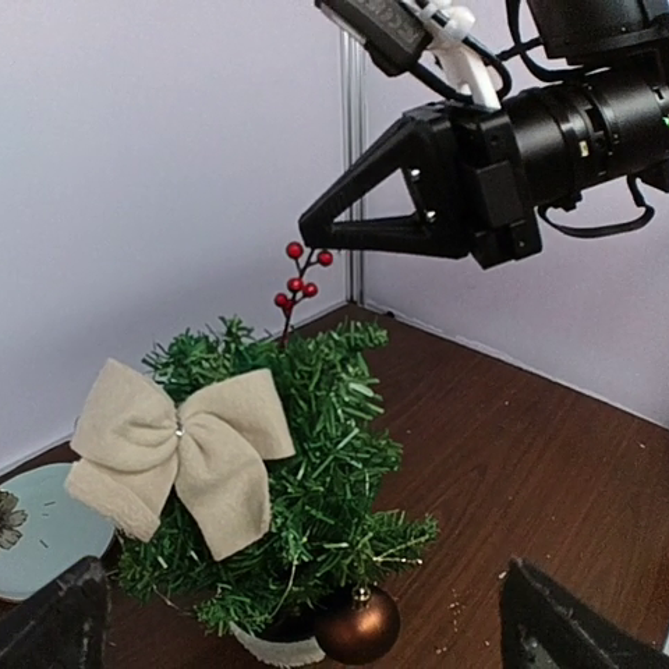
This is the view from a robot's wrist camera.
Question: To put the beige felt bow on the opposite side of the glossy copper-brown ball in the camera's view, should it be moved right or left?
[1] right [2] left
Answer: 1

Question: In pixel coordinates, is x of the beige felt bow minus x of the glossy copper-brown ball negative or positive?
[1] positive [2] negative
Answer: 2

Question: Discarding the one that sits higher in the picture, which of the glossy copper-brown ball or the beige felt bow is kept?
[1] the beige felt bow [2] the glossy copper-brown ball
Answer: 2

Question: A scan reads the image's pixels row by row starting from the bottom. Which does it reach first, the glossy copper-brown ball or the beige felt bow?
[1] the glossy copper-brown ball [2] the beige felt bow
Answer: 1

